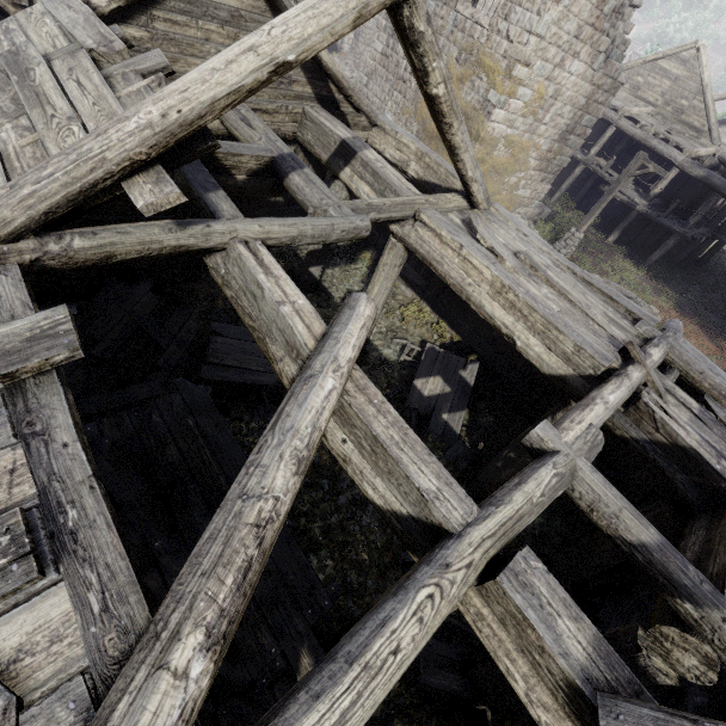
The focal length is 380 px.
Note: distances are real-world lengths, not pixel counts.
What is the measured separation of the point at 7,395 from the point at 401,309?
31.5 ft

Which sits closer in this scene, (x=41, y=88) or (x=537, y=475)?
(x=537, y=475)

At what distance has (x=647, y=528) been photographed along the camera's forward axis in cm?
385

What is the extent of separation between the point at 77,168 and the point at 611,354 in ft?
24.3

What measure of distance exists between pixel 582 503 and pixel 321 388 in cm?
314

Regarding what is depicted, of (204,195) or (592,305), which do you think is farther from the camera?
(592,305)

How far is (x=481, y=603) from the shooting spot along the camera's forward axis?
3348mm

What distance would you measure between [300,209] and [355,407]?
9.78 meters

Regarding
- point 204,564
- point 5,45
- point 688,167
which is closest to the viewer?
point 204,564

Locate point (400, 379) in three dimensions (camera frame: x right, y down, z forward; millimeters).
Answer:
(1008, 432, 10286)

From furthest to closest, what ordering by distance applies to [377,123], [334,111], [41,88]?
1. [377,123]
2. [334,111]
3. [41,88]

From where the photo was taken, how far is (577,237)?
17.2m

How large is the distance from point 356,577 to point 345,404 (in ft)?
16.7

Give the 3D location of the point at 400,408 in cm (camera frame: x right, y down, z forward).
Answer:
(92, 113, 942)

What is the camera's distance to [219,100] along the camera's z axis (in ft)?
12.5

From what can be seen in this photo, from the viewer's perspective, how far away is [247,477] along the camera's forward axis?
2639mm

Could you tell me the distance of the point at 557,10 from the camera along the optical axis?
11275 millimetres

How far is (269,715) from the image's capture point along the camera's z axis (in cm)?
220

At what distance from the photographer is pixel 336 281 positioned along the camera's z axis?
471 inches

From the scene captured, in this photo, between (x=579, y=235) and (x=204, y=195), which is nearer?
(x=204, y=195)

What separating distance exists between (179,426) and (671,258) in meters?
26.2

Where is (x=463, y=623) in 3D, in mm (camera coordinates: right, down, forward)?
(1835, 4751, 7041)

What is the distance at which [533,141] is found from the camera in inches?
594
